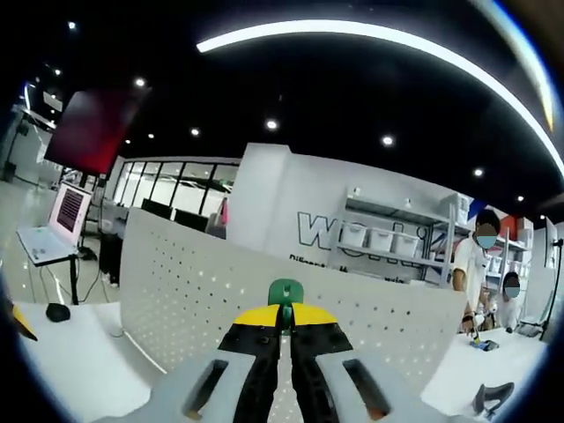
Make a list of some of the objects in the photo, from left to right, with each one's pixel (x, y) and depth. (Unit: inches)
- black computer monitor: [159, 209]; 95.4 in
- white perforated board: [182, 289]; 10.7 in
- black computer monitor: [196, 222]; 127.6 in
- white storage bin: [352, 234]; 79.5 in
- metal shelf rack: [352, 203]; 86.0 in
- white storage bin: [379, 240]; 75.7 in
- white storage bin: [403, 244]; 71.4 in

